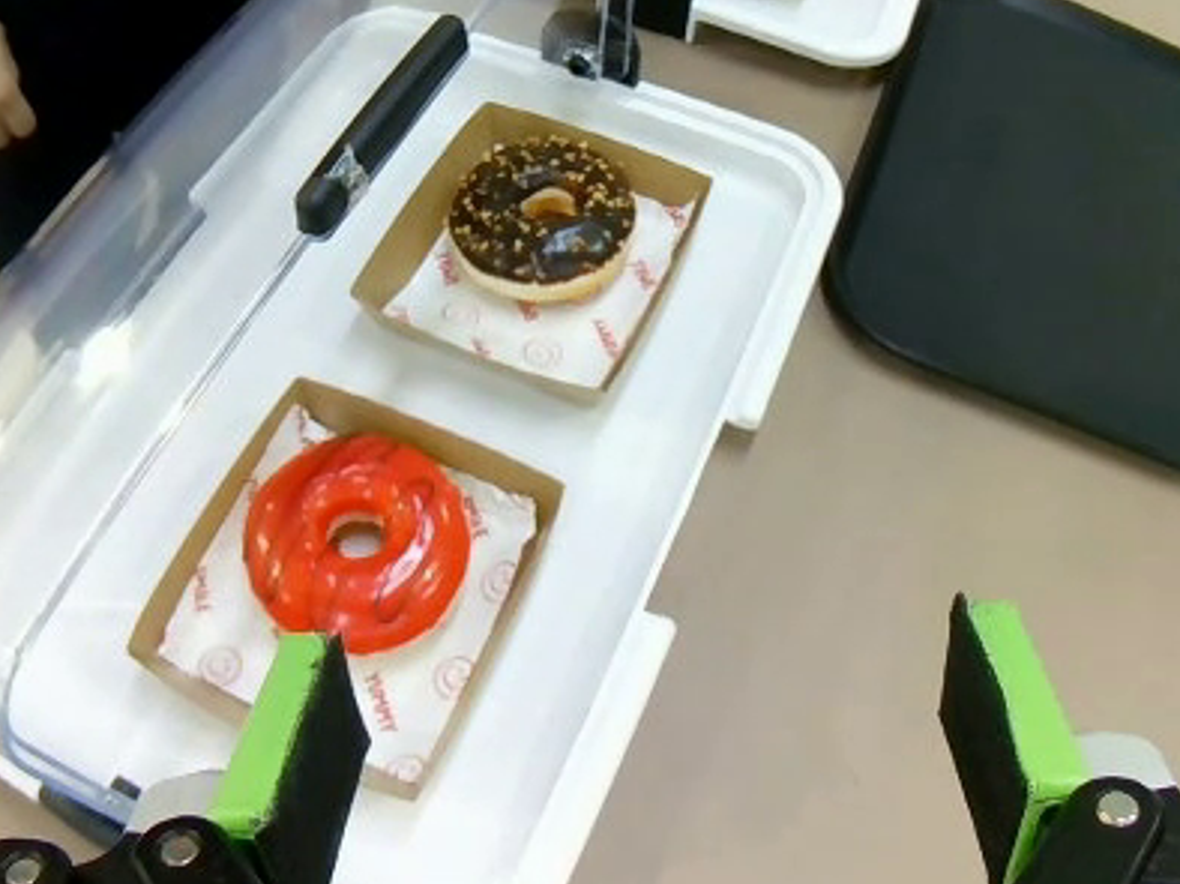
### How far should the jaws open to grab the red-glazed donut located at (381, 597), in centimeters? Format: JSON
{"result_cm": 9.1}

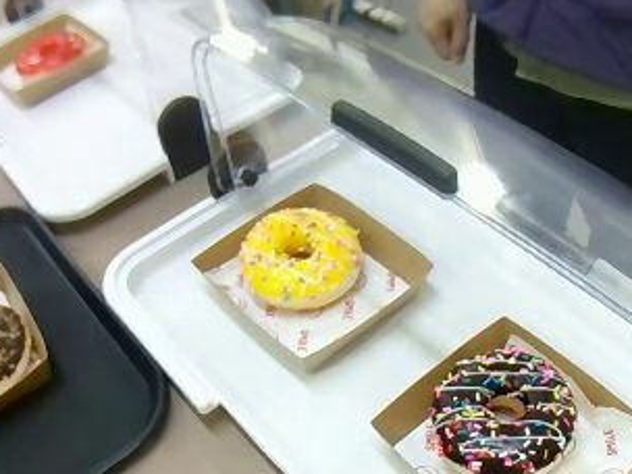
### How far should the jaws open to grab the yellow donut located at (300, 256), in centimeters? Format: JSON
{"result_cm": 9.1}

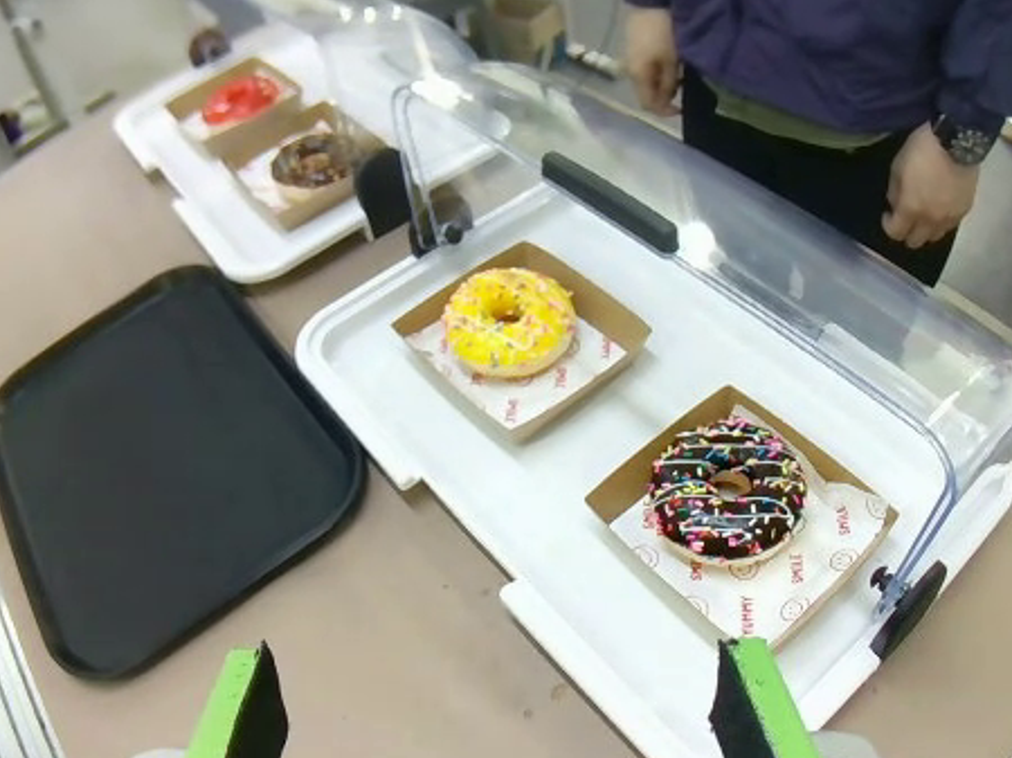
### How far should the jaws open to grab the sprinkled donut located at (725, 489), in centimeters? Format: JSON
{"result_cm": 9.1}

